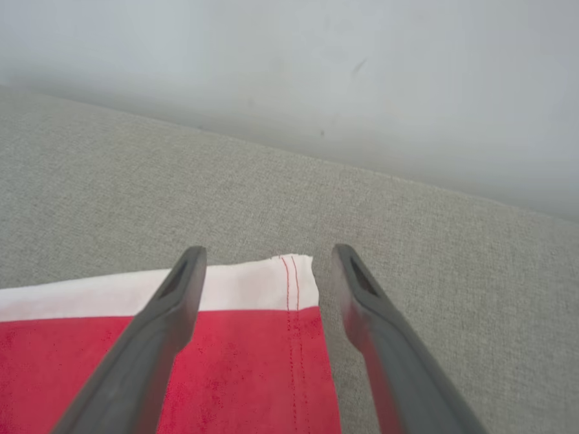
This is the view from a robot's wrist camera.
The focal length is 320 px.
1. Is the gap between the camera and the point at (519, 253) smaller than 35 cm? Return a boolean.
true
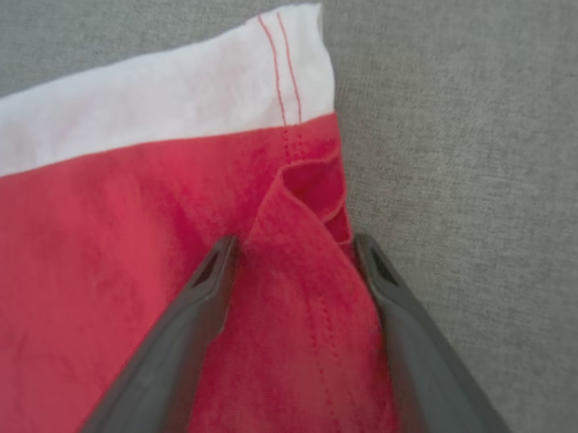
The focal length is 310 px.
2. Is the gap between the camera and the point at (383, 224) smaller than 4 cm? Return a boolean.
false
